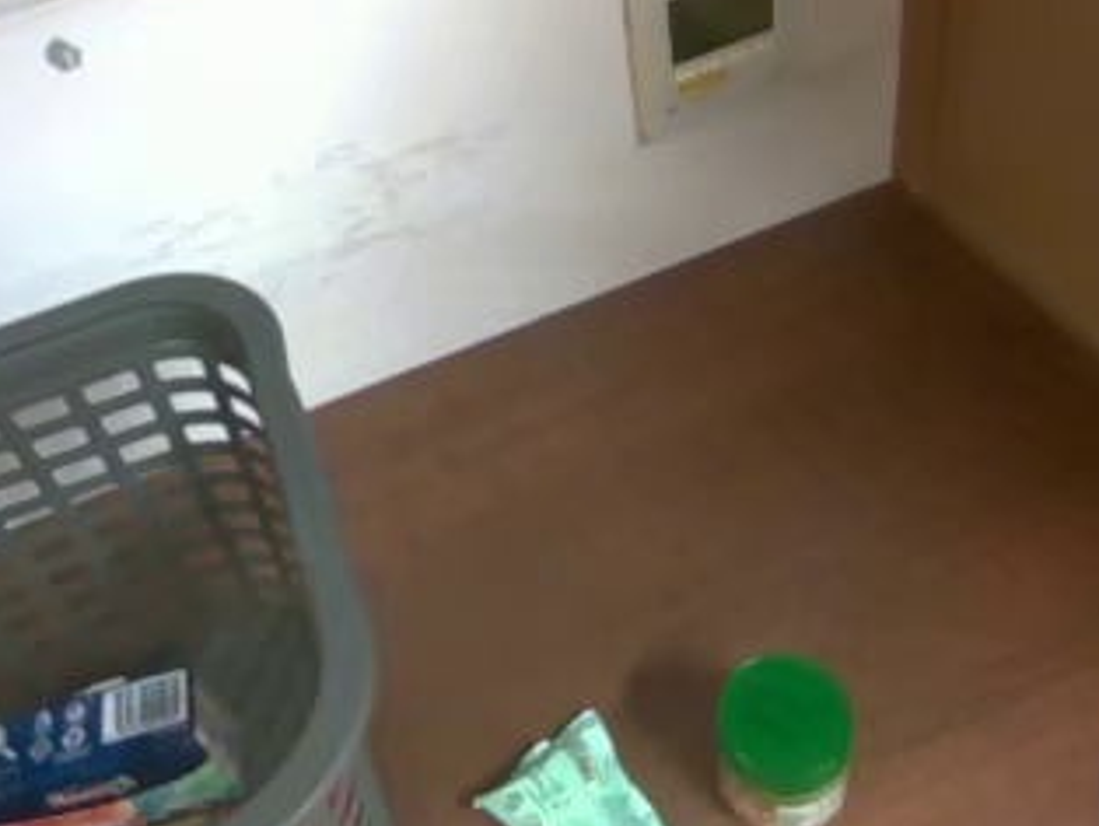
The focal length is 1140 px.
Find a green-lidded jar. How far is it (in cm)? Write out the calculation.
Location: (785, 705)
Endpoints: (719, 745), (848, 745)
Size in the image = 848 - 719 = 129 px
True size ≈ 6.2 cm
Distance = focal length * true size / size in the image = 1140 * 6.2 / 129 = 54.8 cm
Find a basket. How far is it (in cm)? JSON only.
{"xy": [29, 526], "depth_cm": 61.4}
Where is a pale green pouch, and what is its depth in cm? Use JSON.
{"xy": [589, 813], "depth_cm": 59.2}
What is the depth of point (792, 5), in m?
0.796
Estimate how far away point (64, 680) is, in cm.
68.7
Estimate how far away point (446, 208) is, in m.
0.796
